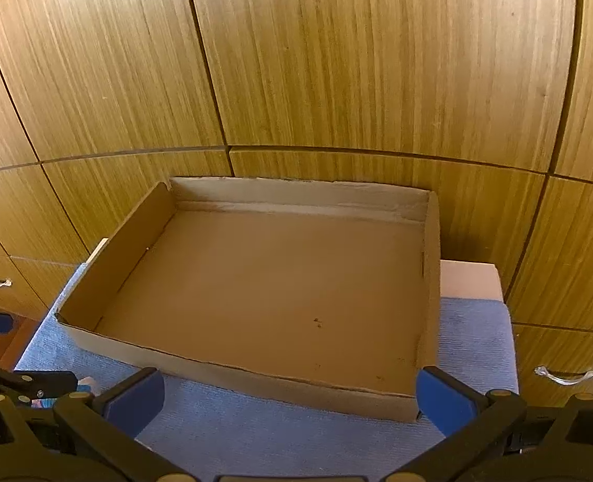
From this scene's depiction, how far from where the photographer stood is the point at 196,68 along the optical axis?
0.35 meters

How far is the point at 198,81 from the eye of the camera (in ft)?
1.18

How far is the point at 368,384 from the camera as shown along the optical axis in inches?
9.88

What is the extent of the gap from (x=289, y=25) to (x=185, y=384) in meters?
0.31

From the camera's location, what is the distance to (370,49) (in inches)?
11.85

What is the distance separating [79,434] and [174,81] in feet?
1.23

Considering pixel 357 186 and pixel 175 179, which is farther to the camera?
pixel 175 179

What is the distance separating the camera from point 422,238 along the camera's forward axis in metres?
0.35

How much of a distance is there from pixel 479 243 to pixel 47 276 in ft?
2.70

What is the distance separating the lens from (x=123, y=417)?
8.7cm

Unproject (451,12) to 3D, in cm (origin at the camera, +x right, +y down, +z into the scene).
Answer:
(12.2, -18.4, 25.7)

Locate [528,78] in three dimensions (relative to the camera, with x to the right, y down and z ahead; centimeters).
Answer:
(19.6, -14.3, 27.0)

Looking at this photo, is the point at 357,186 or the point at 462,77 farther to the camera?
the point at 357,186

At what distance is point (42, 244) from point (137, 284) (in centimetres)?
43.8

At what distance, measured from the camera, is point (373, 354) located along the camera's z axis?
0.27 m

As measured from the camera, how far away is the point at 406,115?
33.2 cm

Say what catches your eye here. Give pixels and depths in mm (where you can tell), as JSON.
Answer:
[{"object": "blue-grey cloth", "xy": [272, 441], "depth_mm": 233}, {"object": "shallow cardboard box", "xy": [241, 373]}]

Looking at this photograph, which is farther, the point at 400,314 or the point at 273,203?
the point at 273,203
